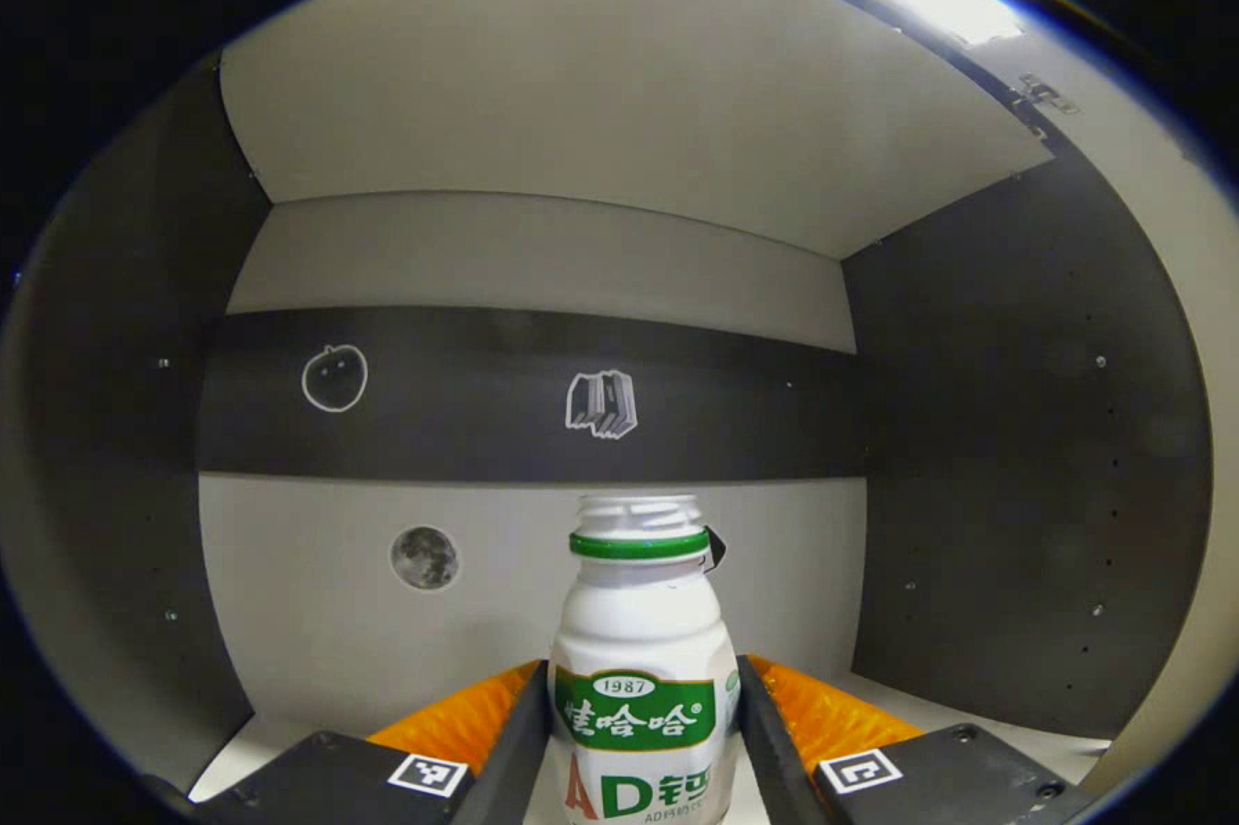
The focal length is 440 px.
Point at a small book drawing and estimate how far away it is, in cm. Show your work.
Pixel: (600, 405)
Endpoints: (566, 404), (635, 404)
Span in pixels = 635 - 566 = 69 px
Real span ≈ 4.2 cm
Distance = focal length * real span / span in pixels = 440 * 4.2 / 69 = 26.8 cm
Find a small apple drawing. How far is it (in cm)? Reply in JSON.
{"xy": [335, 377], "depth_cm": 21.2}
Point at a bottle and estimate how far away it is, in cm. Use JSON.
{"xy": [640, 702], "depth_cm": 9.7}
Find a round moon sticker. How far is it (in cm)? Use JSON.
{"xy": [425, 558], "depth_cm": 22.6}
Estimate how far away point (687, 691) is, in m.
0.099
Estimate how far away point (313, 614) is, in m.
0.198
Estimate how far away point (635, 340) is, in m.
0.274
